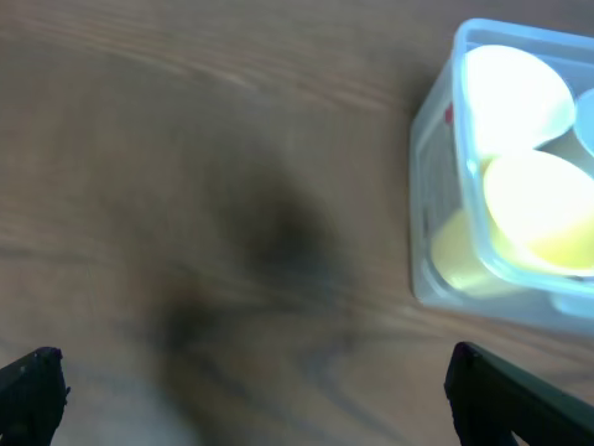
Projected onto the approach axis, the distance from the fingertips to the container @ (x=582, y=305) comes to 0.089 m.
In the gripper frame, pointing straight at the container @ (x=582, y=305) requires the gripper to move down.
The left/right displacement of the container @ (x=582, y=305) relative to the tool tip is 0.167 m to the right.
